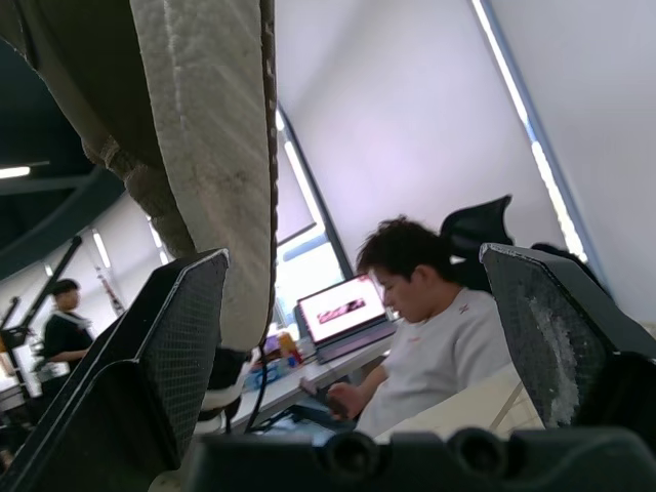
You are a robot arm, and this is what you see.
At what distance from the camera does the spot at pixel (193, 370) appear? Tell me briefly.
The depth is 7.9 cm.
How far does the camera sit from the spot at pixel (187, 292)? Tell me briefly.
I'd say 8.0 cm.
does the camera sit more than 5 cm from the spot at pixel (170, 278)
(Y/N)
Y
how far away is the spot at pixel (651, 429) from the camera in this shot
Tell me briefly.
I'd say 5.9 cm.
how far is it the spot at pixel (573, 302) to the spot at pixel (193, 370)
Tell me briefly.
Roughly 7.1 cm.
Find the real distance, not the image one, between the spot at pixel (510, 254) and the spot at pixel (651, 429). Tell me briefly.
approx 4.0 cm
